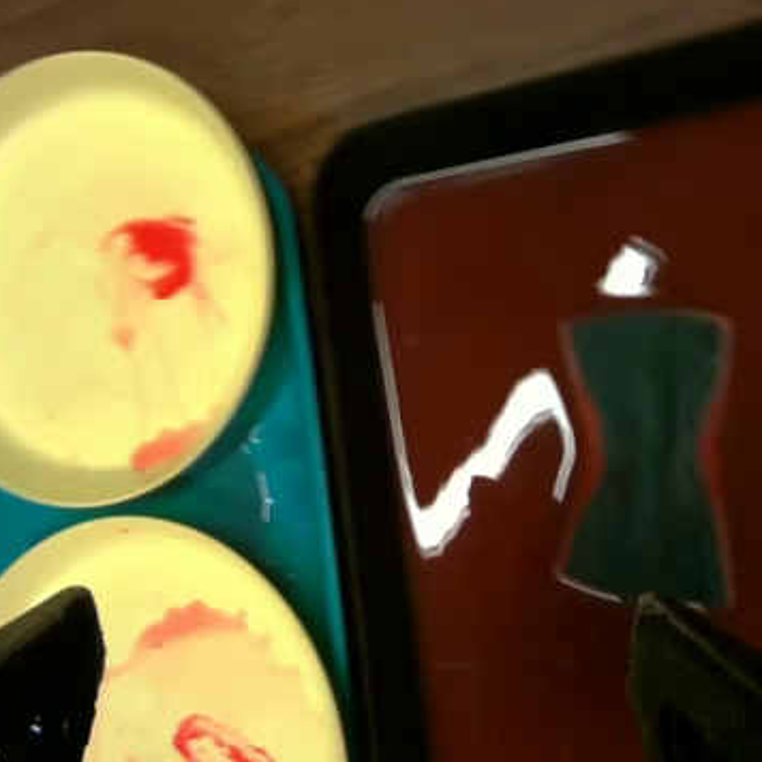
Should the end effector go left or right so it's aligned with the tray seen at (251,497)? left
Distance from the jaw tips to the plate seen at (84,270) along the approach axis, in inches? 8.8 in
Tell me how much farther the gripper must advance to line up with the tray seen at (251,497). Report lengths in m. 0.162 m
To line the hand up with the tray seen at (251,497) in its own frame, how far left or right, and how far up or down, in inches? 1.8 in to the left, then 3.6 in down
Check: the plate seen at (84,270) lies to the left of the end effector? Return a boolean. true
